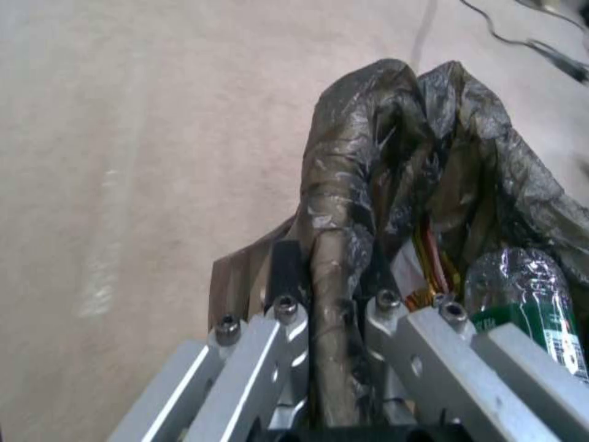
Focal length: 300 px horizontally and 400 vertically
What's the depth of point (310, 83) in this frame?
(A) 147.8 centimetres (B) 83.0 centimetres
(B) 83.0 centimetres
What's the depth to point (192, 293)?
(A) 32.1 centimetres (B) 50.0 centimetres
(B) 50.0 centimetres
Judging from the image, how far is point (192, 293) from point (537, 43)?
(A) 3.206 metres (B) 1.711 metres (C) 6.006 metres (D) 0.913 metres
(B) 1.711 metres
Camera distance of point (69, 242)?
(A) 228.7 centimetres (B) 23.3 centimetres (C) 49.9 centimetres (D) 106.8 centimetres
(C) 49.9 centimetres
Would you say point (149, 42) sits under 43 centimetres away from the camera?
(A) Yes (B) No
(B) No
